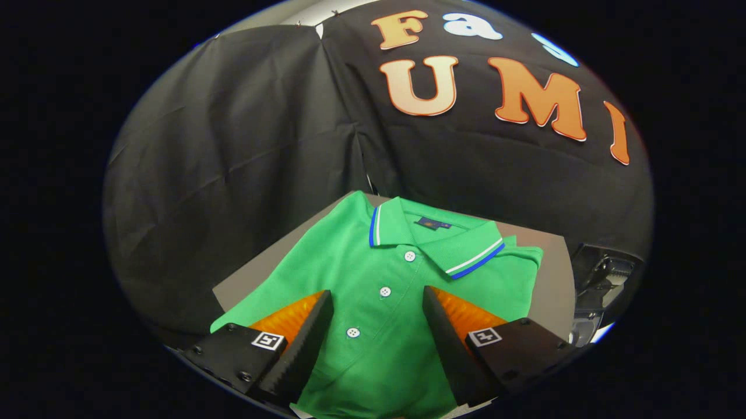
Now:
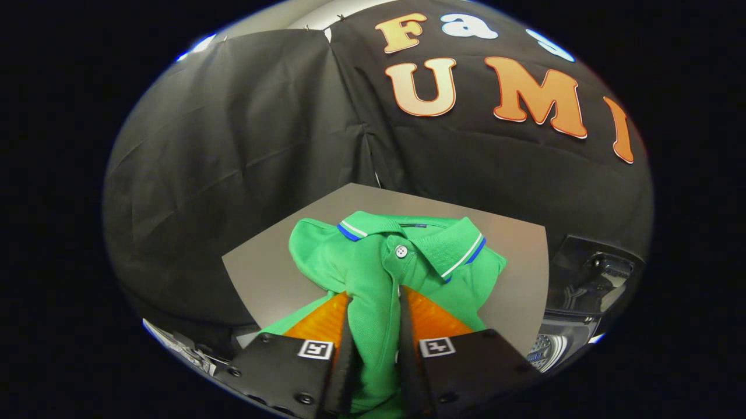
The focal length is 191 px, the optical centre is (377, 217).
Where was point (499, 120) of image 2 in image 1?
[500, 121]
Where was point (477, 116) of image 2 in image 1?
[478, 116]
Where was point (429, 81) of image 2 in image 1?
[427, 79]
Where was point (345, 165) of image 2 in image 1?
[335, 167]
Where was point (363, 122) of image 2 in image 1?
[355, 121]
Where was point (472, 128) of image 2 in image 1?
[471, 129]
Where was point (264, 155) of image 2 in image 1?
[248, 158]
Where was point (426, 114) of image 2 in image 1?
[423, 114]
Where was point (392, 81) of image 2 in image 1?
[387, 78]
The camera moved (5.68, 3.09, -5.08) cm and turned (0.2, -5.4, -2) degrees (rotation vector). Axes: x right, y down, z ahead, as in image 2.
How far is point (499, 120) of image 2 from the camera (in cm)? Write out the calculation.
Same point in image 1: (500, 121)
Lens distortion: too large to triangulate
Depth ≈ 51.6 cm
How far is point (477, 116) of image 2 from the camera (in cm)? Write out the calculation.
Same point in image 1: (478, 116)
Lens distortion: too large to triangulate
Depth ≈ 57.0 cm
